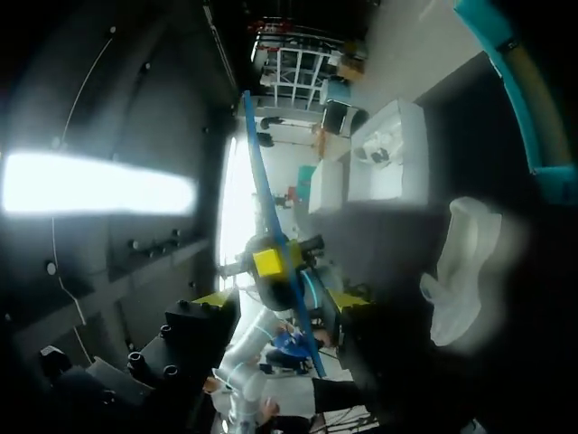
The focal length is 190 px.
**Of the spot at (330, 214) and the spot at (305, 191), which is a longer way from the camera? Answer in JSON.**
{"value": "spot at (305, 191)"}

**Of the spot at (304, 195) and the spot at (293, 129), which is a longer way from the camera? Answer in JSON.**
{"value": "spot at (293, 129)"}

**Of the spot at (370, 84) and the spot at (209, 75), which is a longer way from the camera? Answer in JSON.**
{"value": "spot at (209, 75)"}

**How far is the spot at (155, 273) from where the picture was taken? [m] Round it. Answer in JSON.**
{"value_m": 2.7}

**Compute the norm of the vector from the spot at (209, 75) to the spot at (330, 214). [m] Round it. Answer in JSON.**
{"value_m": 4.3}

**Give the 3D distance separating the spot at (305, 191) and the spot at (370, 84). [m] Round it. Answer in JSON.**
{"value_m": 2.0}

